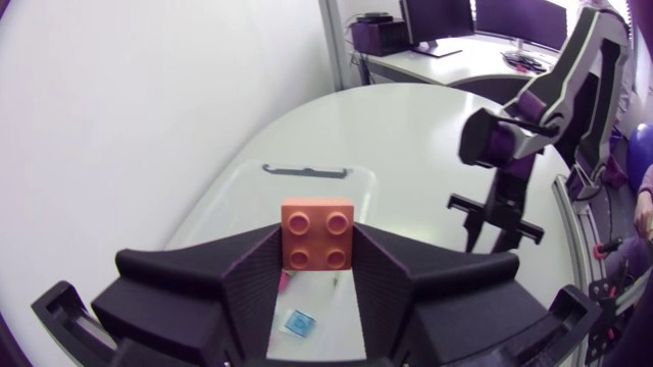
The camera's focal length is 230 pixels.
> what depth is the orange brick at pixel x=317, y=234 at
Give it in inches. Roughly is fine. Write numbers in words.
Four inches
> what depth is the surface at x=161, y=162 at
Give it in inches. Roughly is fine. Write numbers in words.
Eighteen inches
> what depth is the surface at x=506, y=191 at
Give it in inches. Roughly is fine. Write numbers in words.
Eight inches
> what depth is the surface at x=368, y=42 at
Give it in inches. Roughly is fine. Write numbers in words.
Forty-five inches
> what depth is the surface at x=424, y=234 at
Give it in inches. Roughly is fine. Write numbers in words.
Fourteen inches
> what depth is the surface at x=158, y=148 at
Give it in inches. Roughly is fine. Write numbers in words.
Seventeen inches
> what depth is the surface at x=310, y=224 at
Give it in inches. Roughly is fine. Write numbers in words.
Four inches
